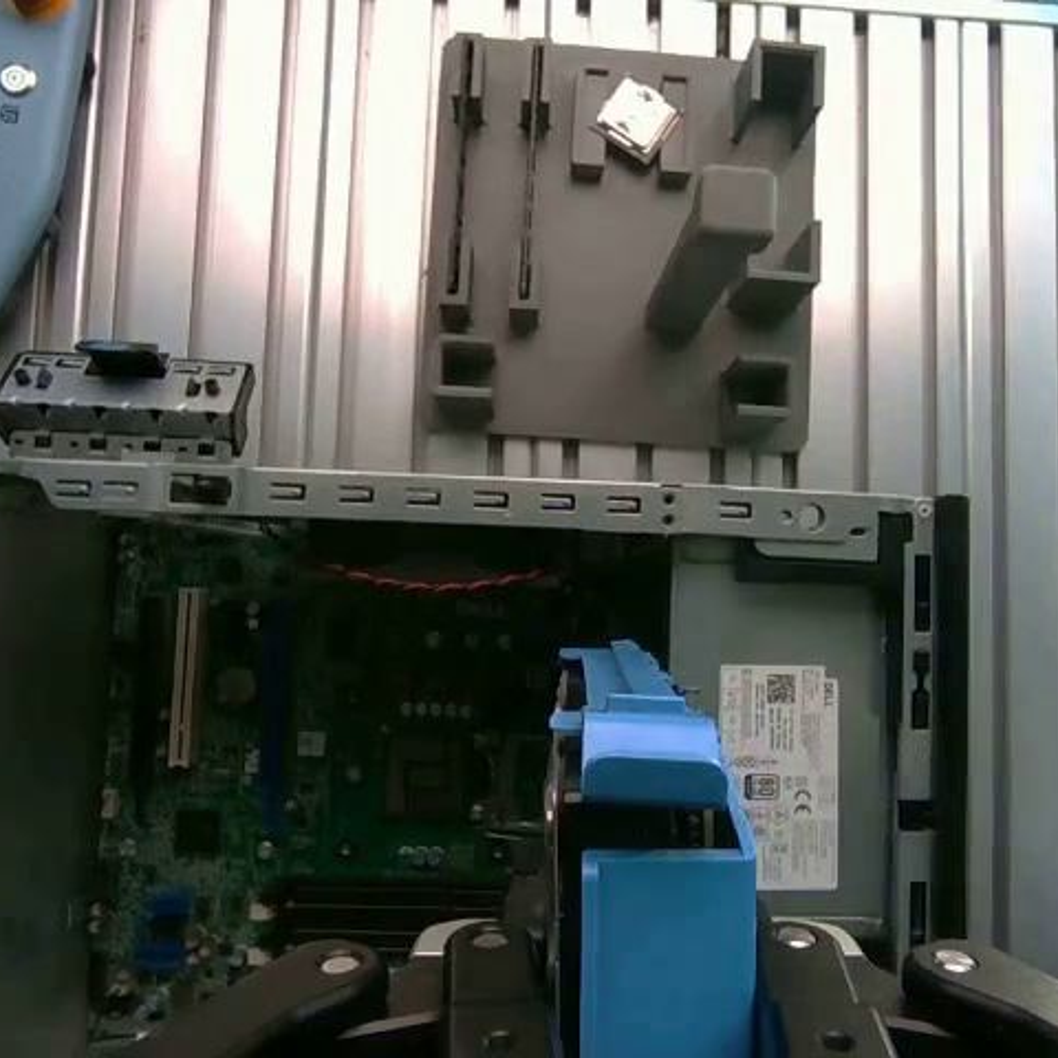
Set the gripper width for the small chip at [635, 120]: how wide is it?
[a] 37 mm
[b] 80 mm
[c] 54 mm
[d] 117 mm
a
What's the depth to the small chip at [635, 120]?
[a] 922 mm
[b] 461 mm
b
